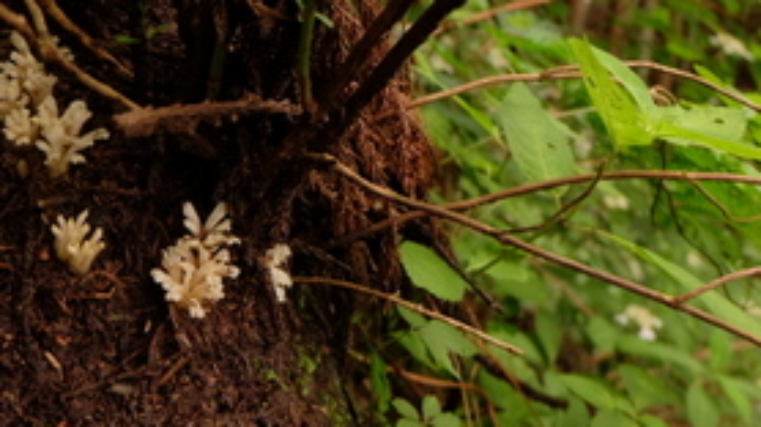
Lengthwise, the white flower stalk seen at 198,261 comes in at around 65 millimeters.
The distance from the camera to the white flower stalk seen at 198,261 is 553 millimeters.
For the thin branch seen at 414,307 versus the green leaf seen at 611,97, closer to the camera is the green leaf.
The physical width of the cluster of white flowers seen at 39,110 comes out to 48 millimeters.
The physical width of the sunlit leaf seen at 535,135 comes out to 32 millimeters.
The thin branch seen at 414,307 has a width of 4 millimeters.
To fit around the white flower stalk seen at 198,261, the fingers should spread 46 millimeters.
